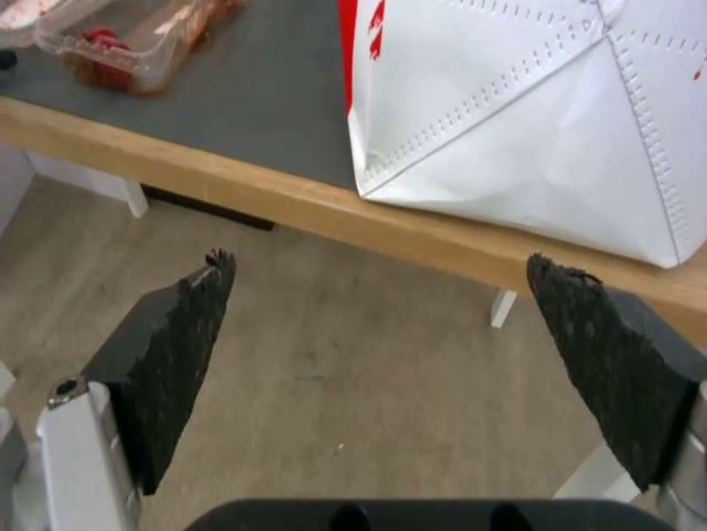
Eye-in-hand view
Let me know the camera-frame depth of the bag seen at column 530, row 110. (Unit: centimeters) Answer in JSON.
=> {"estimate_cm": 17.9}
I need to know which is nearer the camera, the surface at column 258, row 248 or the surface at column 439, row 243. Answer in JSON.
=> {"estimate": "surface at column 439, row 243"}
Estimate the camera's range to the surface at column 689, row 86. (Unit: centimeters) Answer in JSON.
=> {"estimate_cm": 15.9}
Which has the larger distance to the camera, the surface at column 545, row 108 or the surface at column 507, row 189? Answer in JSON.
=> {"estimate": "surface at column 507, row 189"}
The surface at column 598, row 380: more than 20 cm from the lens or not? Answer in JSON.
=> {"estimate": false}
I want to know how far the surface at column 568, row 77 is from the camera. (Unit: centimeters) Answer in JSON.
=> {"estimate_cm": 16.7}
